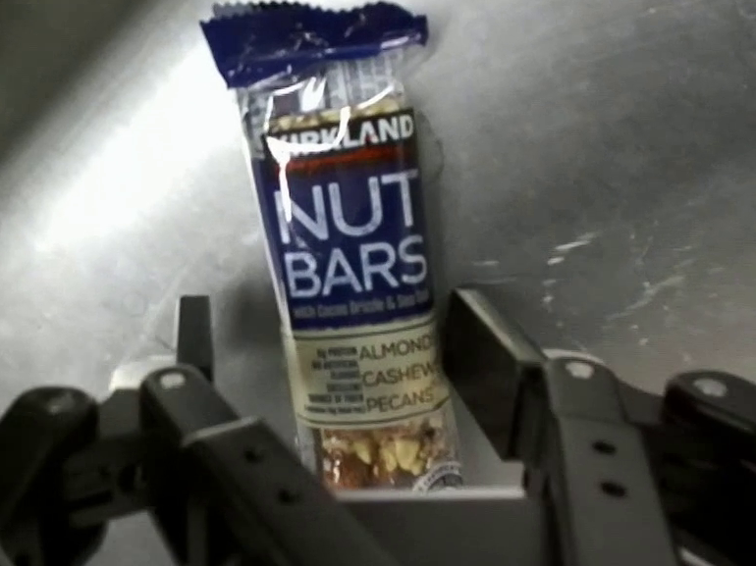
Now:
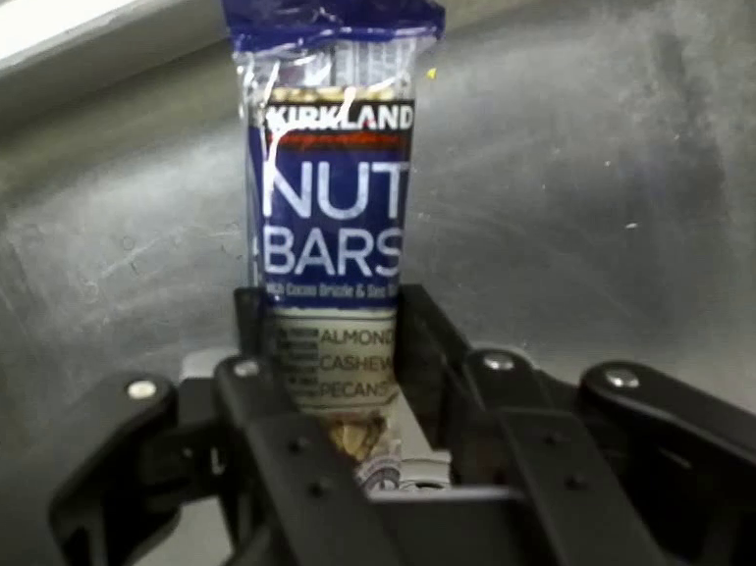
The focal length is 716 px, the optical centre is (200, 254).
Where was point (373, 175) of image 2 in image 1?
moved
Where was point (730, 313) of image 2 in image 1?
out of view
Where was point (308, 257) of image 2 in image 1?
moved
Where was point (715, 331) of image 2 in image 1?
out of view
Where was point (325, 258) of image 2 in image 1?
moved
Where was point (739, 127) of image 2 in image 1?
out of view
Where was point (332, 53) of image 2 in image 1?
moved
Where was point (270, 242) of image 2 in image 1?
moved
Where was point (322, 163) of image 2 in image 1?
moved
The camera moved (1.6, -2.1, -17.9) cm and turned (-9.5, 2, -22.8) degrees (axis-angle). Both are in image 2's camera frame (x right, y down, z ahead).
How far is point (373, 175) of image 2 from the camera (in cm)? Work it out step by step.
Same point in image 1: it moved, so can't triangulate
Estimated depth ~ 14.9 cm
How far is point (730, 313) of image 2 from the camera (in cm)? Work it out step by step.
Same point in image 1: out of view, so can't triangulate
Estimated depth ~ 29.6 cm
